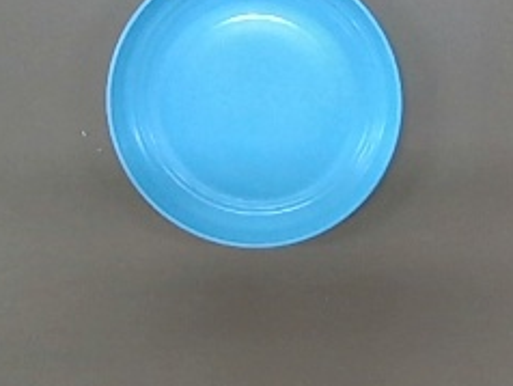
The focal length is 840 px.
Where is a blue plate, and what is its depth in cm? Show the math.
Pixel: (253, 102)
Endpoints: (106, 101), (401, 101)
Apparent size = 401 - 106 = 295 px
True size ≈ 19.8 cm
Depth = focal length × true size / apparent size = 840 × 19.8 / 295 = 56.4 cm
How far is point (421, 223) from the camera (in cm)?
60.2
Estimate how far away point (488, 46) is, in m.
0.580
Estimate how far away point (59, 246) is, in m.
0.605
